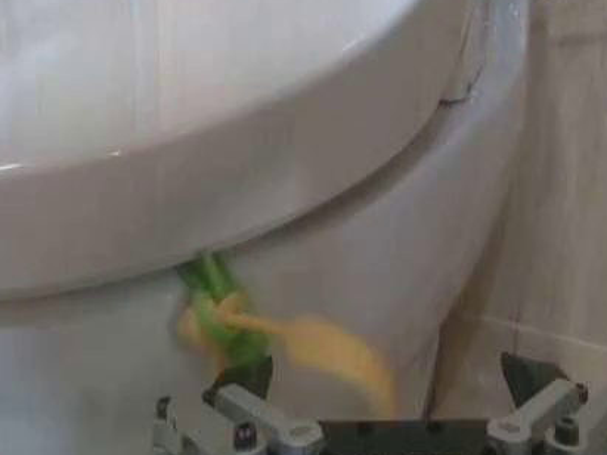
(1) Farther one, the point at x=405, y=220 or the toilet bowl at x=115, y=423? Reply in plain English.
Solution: In terms of distance to the camera, between the point at x=405, y=220 and the toilet bowl at x=115, y=423 the larger belongs to the point at x=405, y=220.
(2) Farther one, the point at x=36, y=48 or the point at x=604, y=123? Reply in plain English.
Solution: In terms of distance to the camera, between the point at x=36, y=48 and the point at x=604, y=123 the larger belongs to the point at x=604, y=123.
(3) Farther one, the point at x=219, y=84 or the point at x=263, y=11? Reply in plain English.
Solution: In terms of distance to the camera, between the point at x=219, y=84 and the point at x=263, y=11 the larger belongs to the point at x=263, y=11.
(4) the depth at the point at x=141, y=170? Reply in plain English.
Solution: The point at x=141, y=170 lies at roughly 20 centimeters from the camera.
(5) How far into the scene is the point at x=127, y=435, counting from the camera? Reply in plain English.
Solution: From the lens, the point at x=127, y=435 is about 22 centimeters away.
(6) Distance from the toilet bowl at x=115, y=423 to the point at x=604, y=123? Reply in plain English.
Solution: Between the point at x=604, y=123 and the toilet bowl at x=115, y=423, the distance is 75 centimeters.
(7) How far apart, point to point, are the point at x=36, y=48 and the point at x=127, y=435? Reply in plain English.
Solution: The vector from the point at x=36, y=48 to the point at x=127, y=435 has a length of 16 centimeters.
